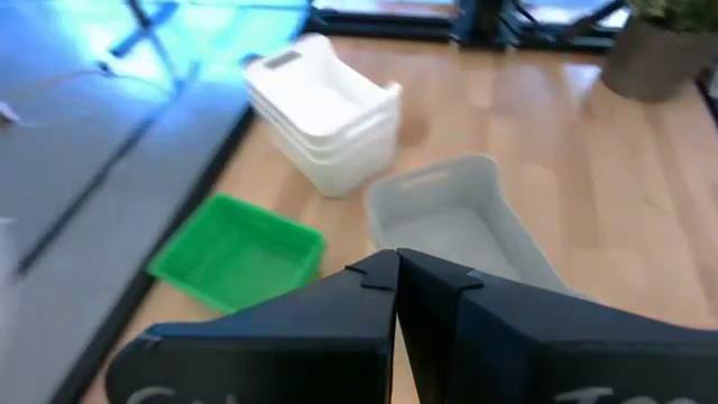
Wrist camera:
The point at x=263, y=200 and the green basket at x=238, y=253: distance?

Roughly 0.093 m

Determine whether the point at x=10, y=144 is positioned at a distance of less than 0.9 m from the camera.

No

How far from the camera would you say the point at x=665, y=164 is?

Roughly 0.541 m

